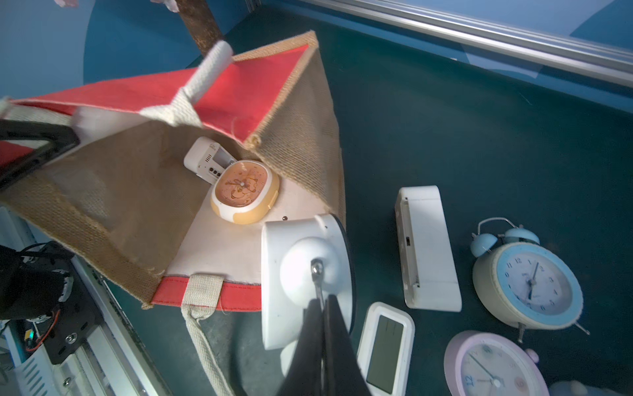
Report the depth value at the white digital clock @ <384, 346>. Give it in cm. 26.4 centimeters
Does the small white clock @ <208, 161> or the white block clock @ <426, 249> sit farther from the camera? The small white clock
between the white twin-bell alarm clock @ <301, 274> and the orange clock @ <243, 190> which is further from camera The orange clock
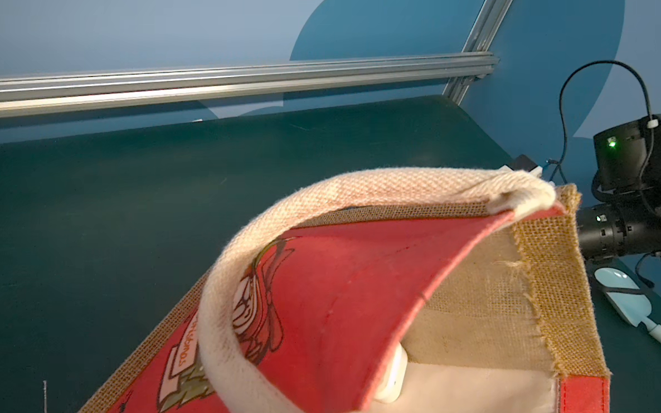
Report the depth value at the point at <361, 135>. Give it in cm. 66.1 centimeters
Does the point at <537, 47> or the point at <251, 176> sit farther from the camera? The point at <537, 47>
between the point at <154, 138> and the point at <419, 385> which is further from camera The point at <154, 138>
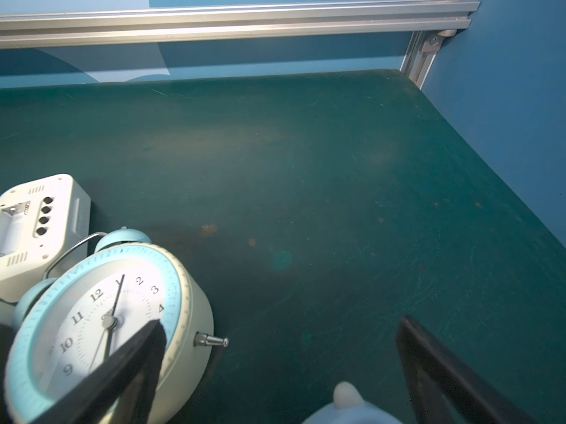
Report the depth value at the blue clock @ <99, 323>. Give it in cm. 12.0 centimeters
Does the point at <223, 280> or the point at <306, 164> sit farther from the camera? The point at <306, 164>
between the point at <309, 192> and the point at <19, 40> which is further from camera The point at <19, 40>
